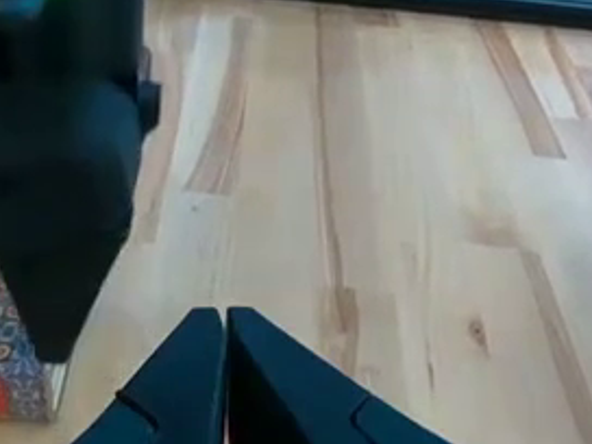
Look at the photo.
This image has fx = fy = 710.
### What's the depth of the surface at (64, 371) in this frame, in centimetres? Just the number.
30.9

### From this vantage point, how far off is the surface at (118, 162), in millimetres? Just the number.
175

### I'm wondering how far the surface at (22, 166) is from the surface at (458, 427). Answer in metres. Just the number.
0.245

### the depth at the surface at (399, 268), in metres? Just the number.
0.408

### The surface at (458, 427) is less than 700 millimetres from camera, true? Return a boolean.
true

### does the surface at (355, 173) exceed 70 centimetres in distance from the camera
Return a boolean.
false

